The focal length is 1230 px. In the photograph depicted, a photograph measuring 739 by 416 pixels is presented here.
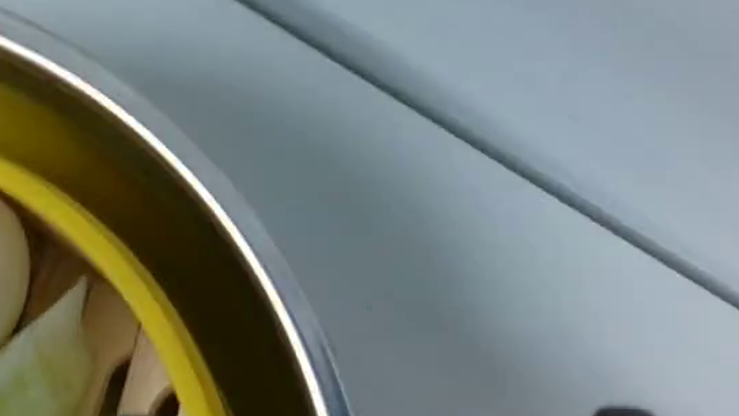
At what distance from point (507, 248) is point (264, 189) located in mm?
67

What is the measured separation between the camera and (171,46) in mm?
338

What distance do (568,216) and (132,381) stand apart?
5.30 inches

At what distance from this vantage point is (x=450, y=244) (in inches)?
12.88

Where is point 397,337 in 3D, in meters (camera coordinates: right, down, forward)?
(0.007, 0.034, 0.320)

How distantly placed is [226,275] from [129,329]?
0.083ft

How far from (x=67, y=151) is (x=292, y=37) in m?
0.10

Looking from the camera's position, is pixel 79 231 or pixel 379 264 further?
pixel 379 264

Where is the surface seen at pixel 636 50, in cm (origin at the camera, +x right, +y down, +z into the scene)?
(7.4, -4.3, 34.3)

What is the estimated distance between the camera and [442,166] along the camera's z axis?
332 mm

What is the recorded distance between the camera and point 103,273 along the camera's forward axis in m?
0.25

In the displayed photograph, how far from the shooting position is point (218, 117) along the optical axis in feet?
1.09

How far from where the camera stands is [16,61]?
25.2cm

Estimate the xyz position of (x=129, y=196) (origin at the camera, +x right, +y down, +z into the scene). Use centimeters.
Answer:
(-5.0, -0.2, 25.5)

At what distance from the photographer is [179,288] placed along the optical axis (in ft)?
0.83

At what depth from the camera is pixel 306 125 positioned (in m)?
0.33

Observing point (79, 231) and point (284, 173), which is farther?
point (284, 173)

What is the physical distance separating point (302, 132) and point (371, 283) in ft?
0.15

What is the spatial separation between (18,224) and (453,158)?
0.407 ft

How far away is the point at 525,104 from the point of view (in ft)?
1.14
